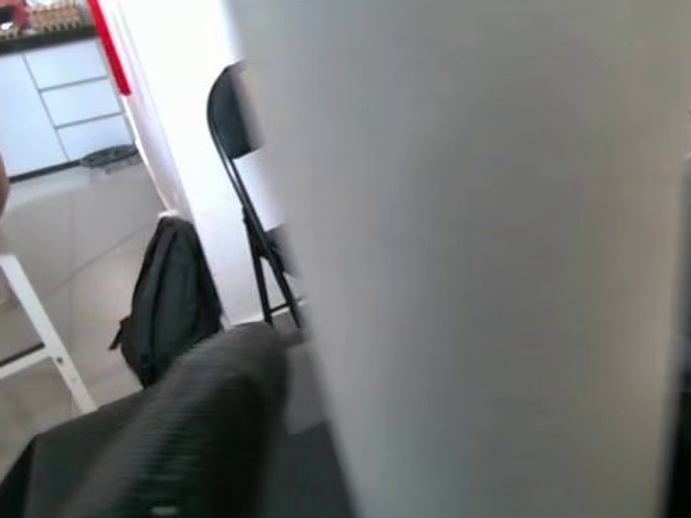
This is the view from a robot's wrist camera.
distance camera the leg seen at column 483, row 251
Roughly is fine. about 2 in
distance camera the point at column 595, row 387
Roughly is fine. about 2 in
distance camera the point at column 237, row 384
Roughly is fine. about 3 in
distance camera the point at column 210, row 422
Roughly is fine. about 3 in
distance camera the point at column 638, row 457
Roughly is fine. about 2 in
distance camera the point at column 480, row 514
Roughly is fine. about 2 in
